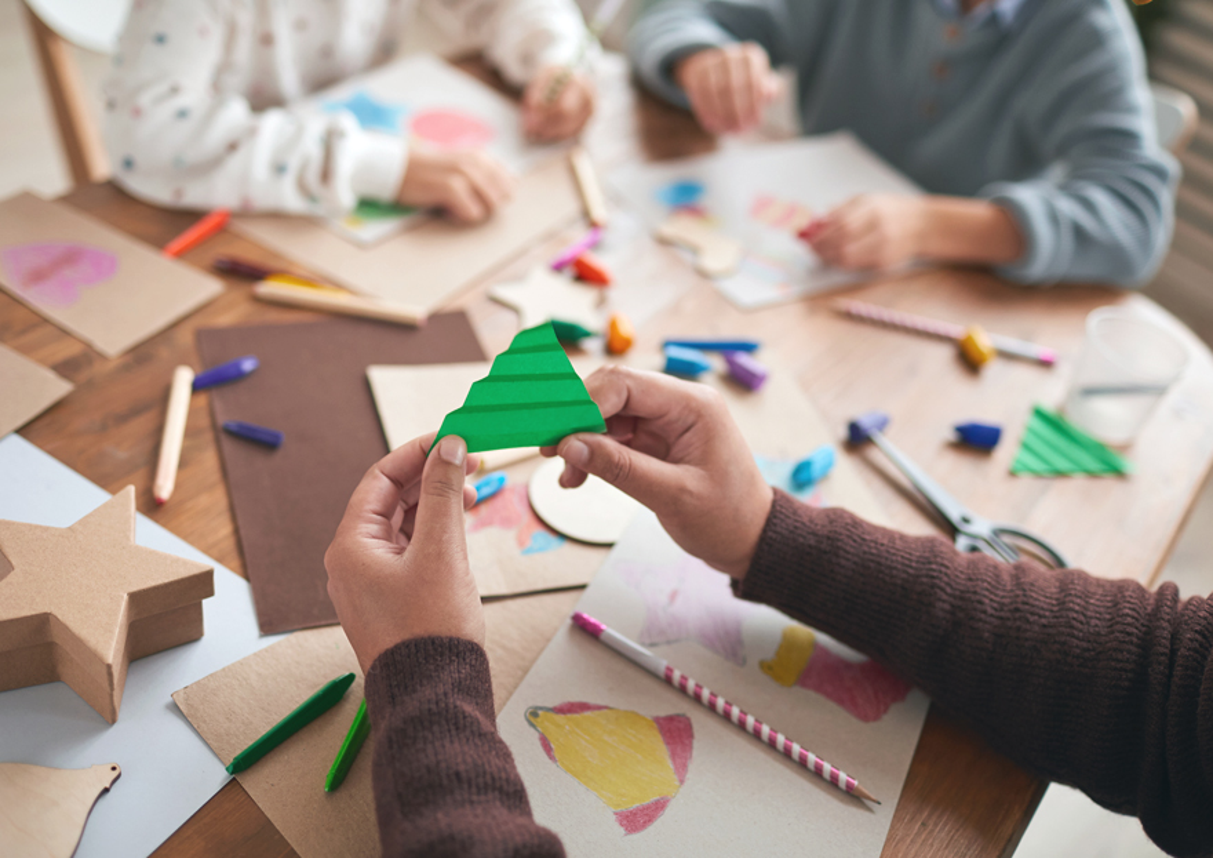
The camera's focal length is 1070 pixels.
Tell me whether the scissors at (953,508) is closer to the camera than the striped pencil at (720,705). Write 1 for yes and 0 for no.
0
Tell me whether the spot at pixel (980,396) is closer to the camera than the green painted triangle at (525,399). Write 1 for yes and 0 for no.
0
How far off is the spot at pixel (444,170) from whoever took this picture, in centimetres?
It's 73.1 centimetres away.
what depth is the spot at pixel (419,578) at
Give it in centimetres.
Close to 43.9 centimetres.
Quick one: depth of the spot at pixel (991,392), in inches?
Around 27.6 inches.
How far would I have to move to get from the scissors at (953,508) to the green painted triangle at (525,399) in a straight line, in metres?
Approximately 0.276 metres.
